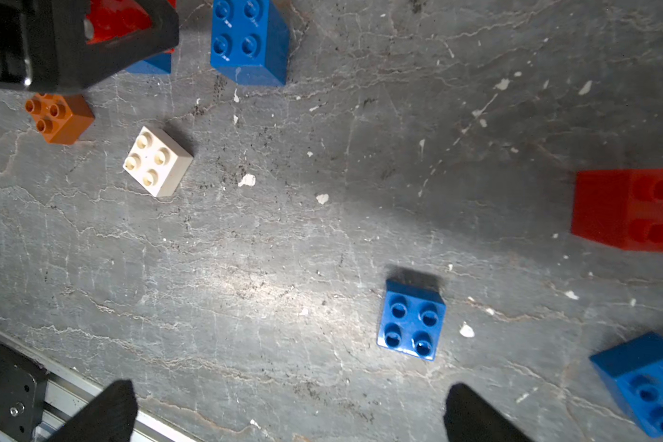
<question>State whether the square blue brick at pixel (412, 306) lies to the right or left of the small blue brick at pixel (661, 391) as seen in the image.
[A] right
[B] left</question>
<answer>[B]</answer>
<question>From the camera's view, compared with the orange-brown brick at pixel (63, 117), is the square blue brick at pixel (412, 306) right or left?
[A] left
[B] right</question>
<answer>[B]</answer>
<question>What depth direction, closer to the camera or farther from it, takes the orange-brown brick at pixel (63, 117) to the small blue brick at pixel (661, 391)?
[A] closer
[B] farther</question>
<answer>[A]</answer>
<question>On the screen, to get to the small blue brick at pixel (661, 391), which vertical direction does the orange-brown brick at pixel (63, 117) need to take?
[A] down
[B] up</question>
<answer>[A]</answer>
